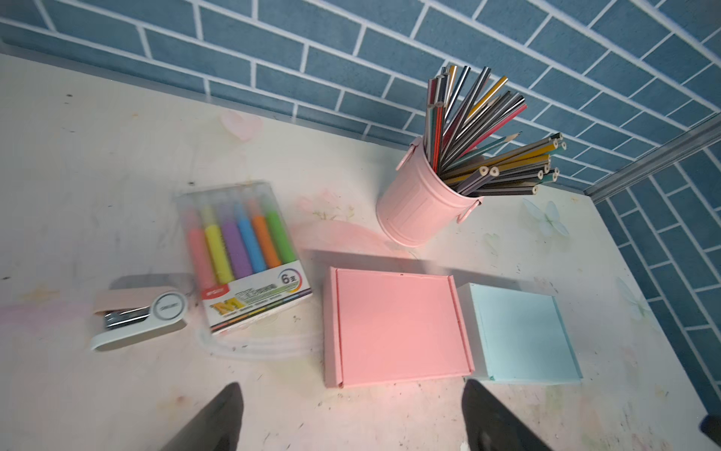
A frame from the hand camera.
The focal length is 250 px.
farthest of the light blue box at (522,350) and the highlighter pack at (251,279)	the light blue box
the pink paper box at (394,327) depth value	25.9 cm
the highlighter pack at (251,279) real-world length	14.3 cm
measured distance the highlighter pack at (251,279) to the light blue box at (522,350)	32.3 cm
